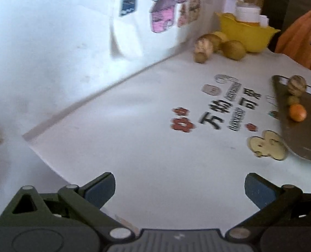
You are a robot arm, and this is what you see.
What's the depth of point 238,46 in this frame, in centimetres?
47.6 centimetres.
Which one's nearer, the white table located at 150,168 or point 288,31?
The white table located at 150,168.
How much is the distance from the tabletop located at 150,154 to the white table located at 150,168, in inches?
0.8 inches.
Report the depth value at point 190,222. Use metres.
0.168 metres.
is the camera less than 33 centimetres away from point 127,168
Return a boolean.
True
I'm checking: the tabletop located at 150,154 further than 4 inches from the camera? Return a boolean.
True
